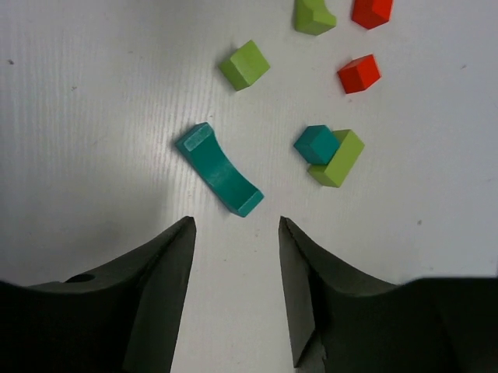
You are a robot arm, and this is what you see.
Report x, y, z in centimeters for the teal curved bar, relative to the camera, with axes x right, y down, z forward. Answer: (-3.7, -3.3, 21.9)
